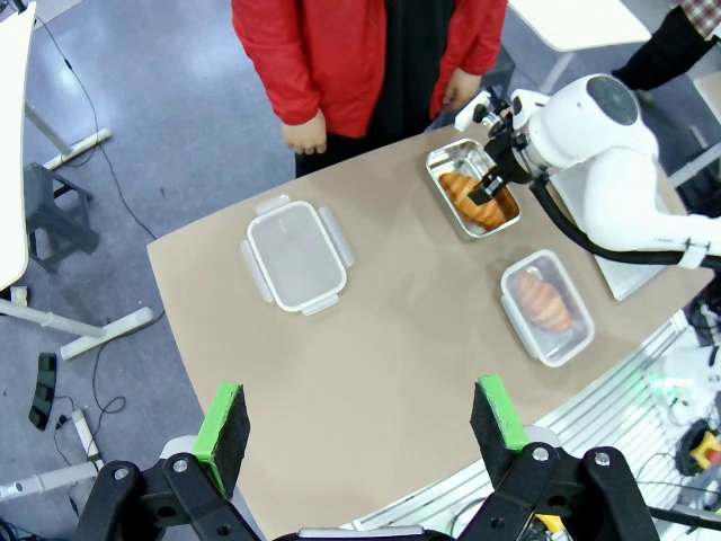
Pixel column 224, row 98 — depth?
Answer: Around 5.9 feet.
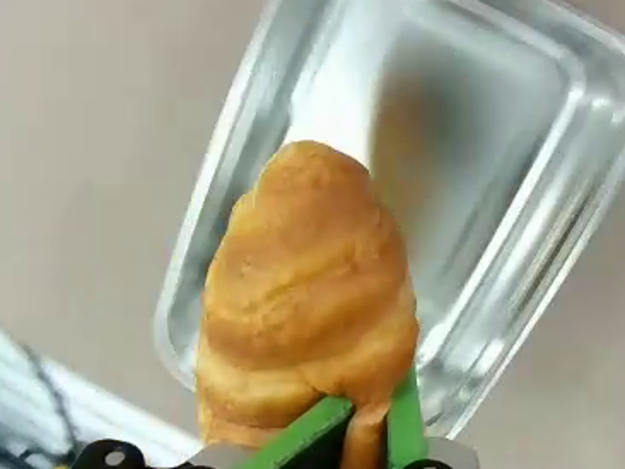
Pixel column 443, row 214 — depth?
Answer: Around 0.8 feet.
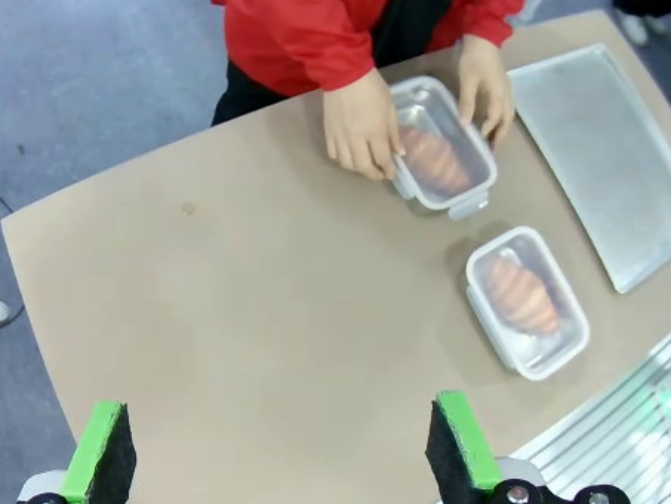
Pixel column 366, row 280 — depth?
Answer: Around 2.4 feet.
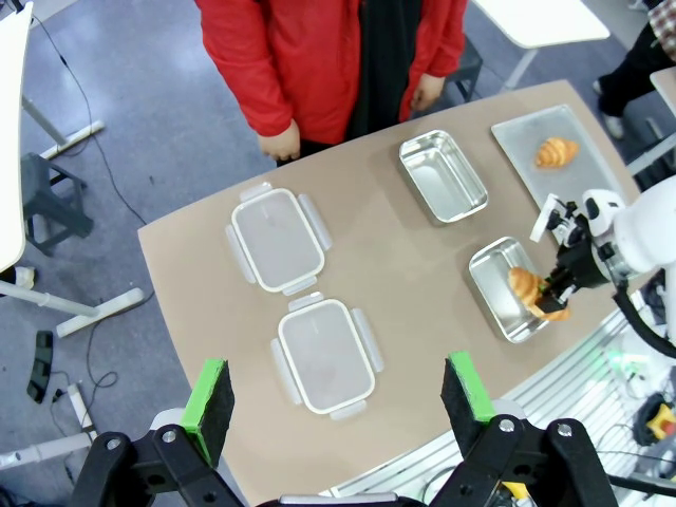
Pixel column 358, row 427 — depth?
Answer: Around 2.1 feet.
